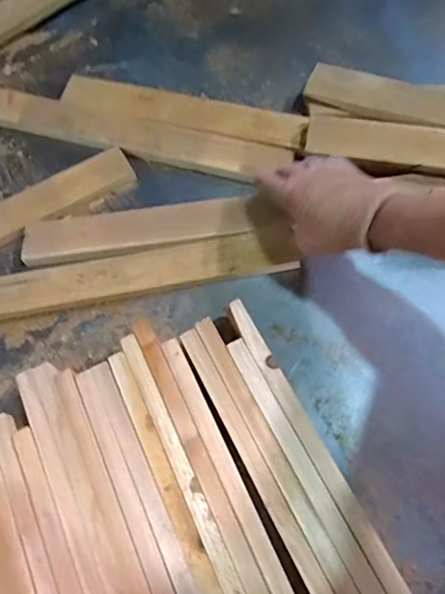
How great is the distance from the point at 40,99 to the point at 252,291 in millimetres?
423

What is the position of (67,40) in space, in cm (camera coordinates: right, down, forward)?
(-24.2, -39.8, 79.7)

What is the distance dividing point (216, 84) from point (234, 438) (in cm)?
52.2

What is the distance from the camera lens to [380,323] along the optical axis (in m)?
0.568

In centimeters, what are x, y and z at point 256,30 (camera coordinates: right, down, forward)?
(5.3, -40.8, 78.4)

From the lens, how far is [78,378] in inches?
20.50

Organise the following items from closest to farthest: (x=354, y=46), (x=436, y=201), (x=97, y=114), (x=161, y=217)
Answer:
(x=436, y=201) → (x=161, y=217) → (x=97, y=114) → (x=354, y=46)

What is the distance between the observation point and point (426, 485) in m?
0.501

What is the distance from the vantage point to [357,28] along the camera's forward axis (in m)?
0.788

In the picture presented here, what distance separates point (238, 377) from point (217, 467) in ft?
0.288

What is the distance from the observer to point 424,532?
1.585ft

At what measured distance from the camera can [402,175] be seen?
627 millimetres

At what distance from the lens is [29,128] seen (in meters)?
0.715

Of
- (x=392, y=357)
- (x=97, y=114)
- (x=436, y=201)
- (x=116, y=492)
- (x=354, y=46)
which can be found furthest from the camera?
(x=354, y=46)

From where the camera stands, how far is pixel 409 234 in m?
0.441

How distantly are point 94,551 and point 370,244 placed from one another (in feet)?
1.244

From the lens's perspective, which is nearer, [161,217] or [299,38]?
[161,217]

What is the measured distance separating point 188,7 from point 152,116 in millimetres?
251

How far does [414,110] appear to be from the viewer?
25.08 inches

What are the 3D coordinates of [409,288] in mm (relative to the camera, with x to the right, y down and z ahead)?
(215, -10, 582)

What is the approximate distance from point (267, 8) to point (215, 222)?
405mm

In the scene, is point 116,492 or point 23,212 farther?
point 23,212

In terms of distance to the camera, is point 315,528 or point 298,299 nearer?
point 315,528
